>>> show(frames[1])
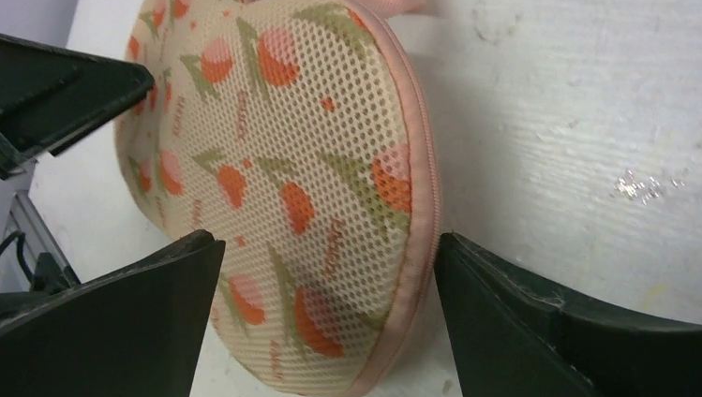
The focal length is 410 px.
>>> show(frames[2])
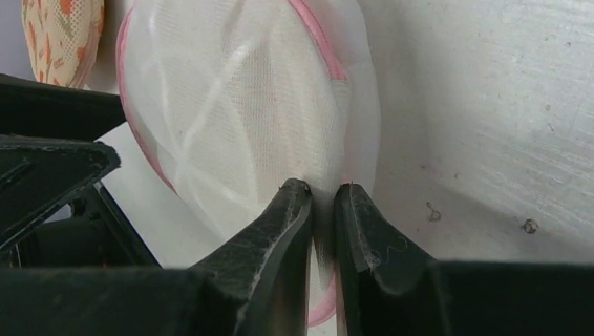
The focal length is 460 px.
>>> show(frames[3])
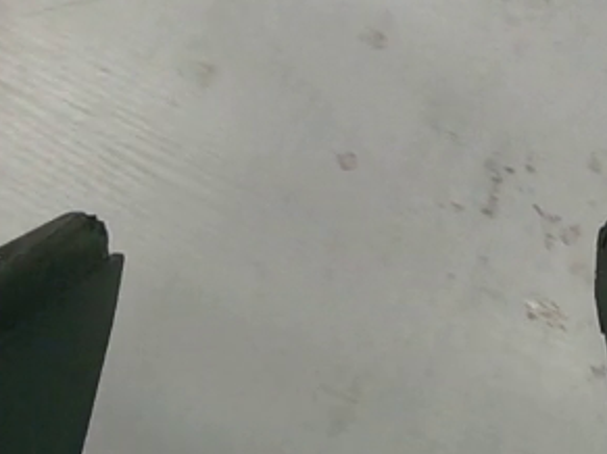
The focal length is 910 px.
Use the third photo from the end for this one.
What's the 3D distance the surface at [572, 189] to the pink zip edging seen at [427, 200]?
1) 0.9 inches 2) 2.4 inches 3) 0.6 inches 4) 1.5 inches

2

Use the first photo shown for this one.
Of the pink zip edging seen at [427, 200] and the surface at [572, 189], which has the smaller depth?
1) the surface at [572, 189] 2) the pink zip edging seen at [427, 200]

2

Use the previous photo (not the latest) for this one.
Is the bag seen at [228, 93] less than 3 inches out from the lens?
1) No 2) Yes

1

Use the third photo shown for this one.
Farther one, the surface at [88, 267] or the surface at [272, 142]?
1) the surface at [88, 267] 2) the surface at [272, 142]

2

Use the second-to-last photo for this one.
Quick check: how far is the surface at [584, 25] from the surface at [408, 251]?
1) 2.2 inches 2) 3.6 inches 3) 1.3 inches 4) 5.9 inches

2

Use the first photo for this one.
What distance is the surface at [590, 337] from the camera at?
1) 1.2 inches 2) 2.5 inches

2

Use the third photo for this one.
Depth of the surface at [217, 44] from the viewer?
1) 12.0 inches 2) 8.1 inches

1

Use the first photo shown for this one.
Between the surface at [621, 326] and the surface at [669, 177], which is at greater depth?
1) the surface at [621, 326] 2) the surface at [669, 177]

2

